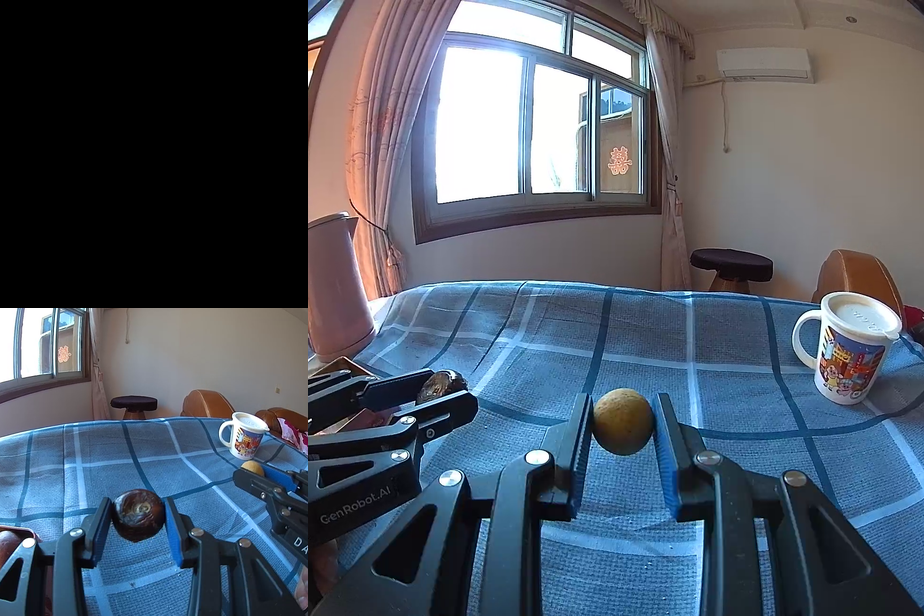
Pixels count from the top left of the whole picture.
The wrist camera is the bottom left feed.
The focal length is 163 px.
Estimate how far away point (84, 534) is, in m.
0.08
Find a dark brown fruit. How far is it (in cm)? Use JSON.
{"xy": [139, 517], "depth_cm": 10.4}
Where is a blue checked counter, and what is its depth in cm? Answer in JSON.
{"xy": [93, 464], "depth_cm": 28.8}
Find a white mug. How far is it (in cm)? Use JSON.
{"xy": [244, 437], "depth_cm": 31.1}
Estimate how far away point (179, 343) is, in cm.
181.0
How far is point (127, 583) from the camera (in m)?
0.12
